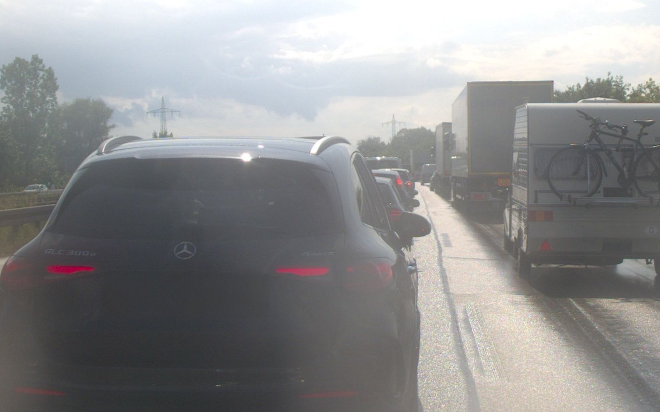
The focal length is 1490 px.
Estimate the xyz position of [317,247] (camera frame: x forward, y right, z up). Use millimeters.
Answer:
(5971, -51, -166)

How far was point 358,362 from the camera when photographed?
19.2 feet

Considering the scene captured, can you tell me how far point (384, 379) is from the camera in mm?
5930

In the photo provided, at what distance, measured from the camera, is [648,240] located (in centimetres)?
1906

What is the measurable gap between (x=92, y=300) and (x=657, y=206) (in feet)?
45.6

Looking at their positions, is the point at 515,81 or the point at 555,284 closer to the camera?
the point at 555,284

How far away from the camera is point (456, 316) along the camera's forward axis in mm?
15275

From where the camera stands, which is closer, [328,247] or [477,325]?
[328,247]

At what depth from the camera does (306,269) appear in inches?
230

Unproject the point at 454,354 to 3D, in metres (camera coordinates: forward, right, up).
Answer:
(12.03, 1.00, -1.19)

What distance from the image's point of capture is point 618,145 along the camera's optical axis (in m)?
19.0

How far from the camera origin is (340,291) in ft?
19.4

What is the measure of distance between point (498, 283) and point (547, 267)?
685 mm

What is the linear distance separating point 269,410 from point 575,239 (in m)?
13.7

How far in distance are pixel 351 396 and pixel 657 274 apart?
14.1 metres

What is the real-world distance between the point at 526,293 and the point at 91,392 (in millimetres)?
13917

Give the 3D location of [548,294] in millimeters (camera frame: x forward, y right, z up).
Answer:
(19138, 2791, -1117)

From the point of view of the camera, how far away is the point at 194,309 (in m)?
5.89

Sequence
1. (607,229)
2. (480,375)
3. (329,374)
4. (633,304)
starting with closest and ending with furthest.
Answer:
(329,374) → (480,375) → (633,304) → (607,229)

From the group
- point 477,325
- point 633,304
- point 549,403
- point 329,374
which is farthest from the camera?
point 633,304

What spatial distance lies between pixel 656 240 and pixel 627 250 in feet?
1.32

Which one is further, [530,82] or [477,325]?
[530,82]

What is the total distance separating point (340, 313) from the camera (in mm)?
5895
